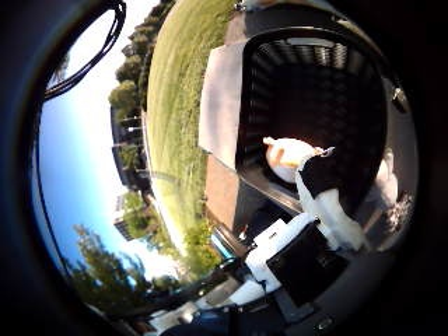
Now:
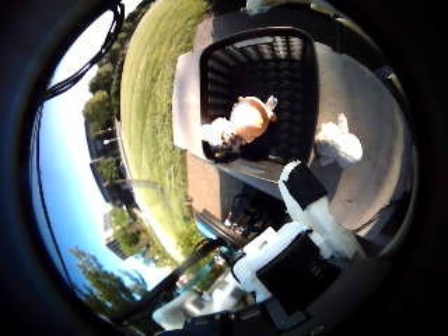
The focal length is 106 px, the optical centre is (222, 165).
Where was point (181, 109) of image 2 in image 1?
[210, 108]
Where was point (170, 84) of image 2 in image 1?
[198, 80]
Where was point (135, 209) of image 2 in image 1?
[149, 195]
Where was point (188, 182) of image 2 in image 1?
[206, 181]
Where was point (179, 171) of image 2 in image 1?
[199, 169]
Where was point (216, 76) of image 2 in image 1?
[260, 74]
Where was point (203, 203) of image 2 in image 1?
[217, 204]
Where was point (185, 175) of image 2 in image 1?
[204, 174]
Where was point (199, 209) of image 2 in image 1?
[212, 209]
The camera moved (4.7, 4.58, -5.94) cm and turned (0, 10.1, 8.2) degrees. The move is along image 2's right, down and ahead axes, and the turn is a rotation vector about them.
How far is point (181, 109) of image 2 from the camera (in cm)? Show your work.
Match in image 1: (210, 108)
Lens distortion: too large to triangulate
Depth ≈ 54.3 cm
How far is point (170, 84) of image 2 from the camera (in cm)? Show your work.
Match in image 1: (198, 80)
Lens distortion: too large to triangulate
Depth ≈ 127.6 cm
